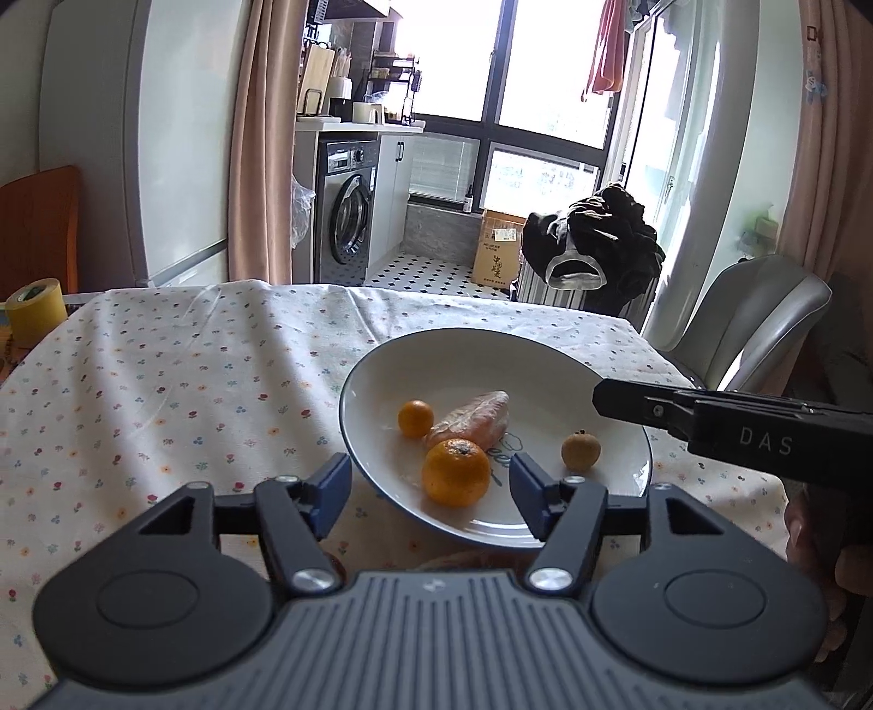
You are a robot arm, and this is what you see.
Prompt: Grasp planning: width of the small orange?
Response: Around 2.3 centimetres.

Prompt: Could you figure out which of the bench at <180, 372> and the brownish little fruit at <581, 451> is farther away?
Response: The bench.

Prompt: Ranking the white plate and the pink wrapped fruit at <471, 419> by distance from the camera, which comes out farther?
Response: The white plate.

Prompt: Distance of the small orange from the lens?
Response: Around 25.9 centimetres.

